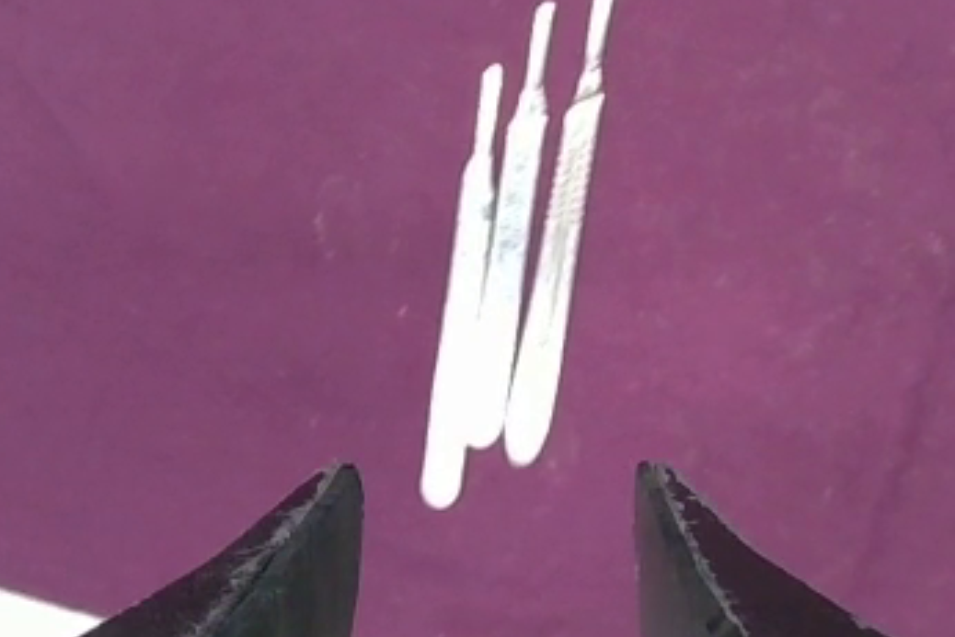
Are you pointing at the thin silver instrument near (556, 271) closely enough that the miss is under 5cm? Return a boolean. False
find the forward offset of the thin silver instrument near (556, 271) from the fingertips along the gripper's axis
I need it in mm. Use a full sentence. Along where the gripper points, the separation between its tips and the thin silver instrument near (556, 271) is 126mm.
